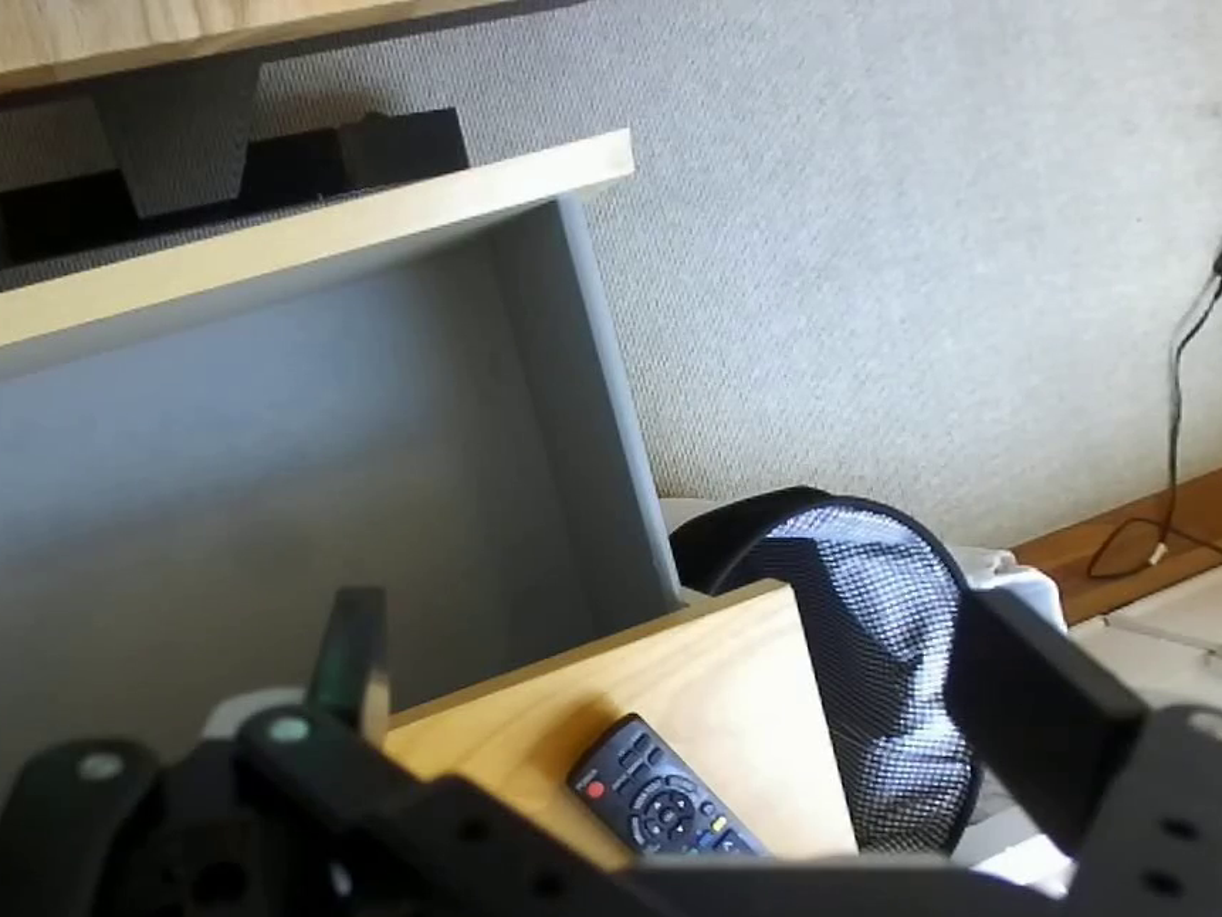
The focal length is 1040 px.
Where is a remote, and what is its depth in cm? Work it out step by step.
Pixel: (662, 799)
Opposite edges: (628, 848), (700, 778)
Apparent size = sqrt((700 - 628)**2 + (848 - 778)**2) = 100 px
Real size ~ 5.0 cm
Depth = focal length * real size / apparent size = 1040 * 5.0 / 100 = 52.0 cm
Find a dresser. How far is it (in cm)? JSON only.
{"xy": [754, 696], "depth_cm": 54.3}
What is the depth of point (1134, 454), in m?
1.461
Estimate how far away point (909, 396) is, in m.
1.363
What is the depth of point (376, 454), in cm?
72.5
